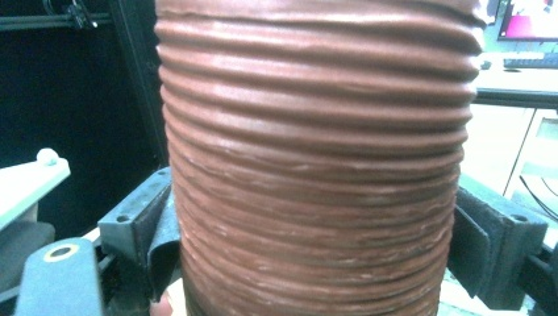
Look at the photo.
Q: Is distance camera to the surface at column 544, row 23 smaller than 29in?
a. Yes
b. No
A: b. No
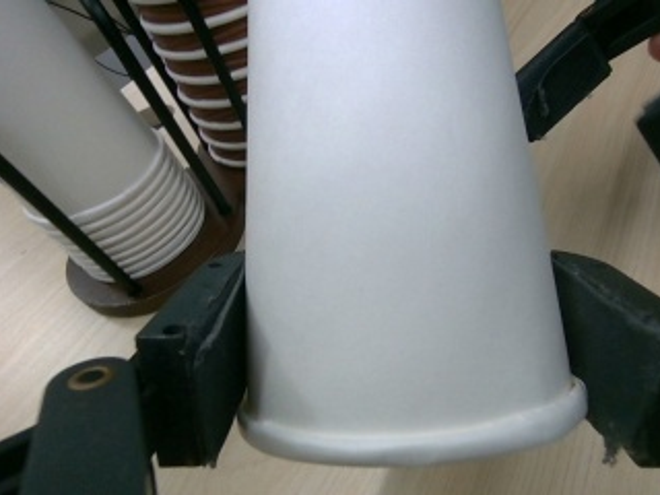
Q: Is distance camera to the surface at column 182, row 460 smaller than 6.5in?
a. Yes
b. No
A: a. Yes
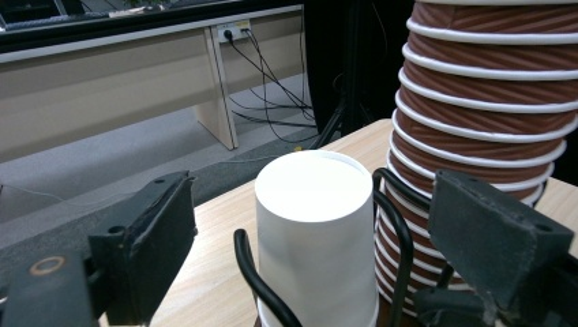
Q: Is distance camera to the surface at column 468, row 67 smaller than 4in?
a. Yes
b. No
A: b. No
